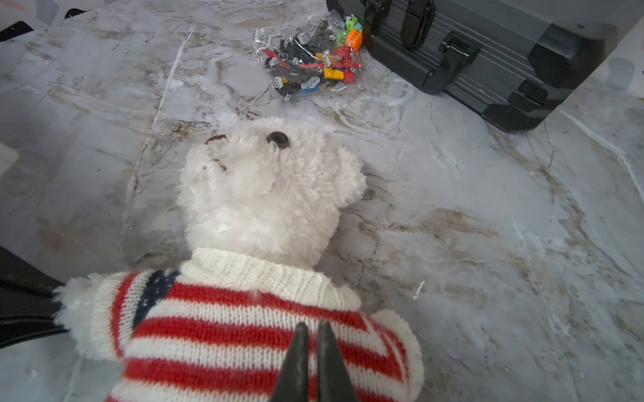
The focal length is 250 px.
Where along the depth axis is point column 518, row 168, counting from the camera?
A. 0.270 m
B. 0.158 m
Answer: A
Could you tell me how far apart point column 443, row 180 and point column 518, row 168 really are?
A. 0.037 m
B. 0.086 m
C. 0.131 m
D. 0.056 m
Answer: B
Between point column 352, row 180 and point column 443, row 180, what's closest to the camera?
A. point column 352, row 180
B. point column 443, row 180
Answer: A
